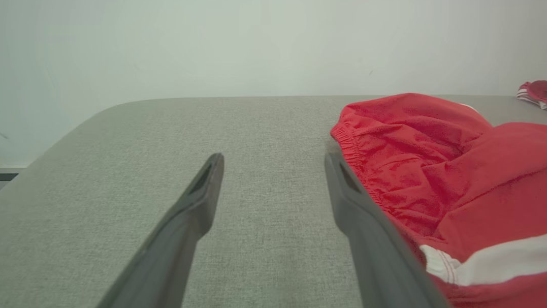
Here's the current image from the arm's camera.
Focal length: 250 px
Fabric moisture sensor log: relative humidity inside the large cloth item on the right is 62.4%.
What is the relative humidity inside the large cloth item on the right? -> The relative humidity inside it is 62.4%.
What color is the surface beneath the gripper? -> Gray.
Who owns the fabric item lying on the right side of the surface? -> Can't tell from the photo.
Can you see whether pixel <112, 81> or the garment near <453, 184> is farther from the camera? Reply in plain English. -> Pixel <112, 81>, I'd say.
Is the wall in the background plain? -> Yes, it is.
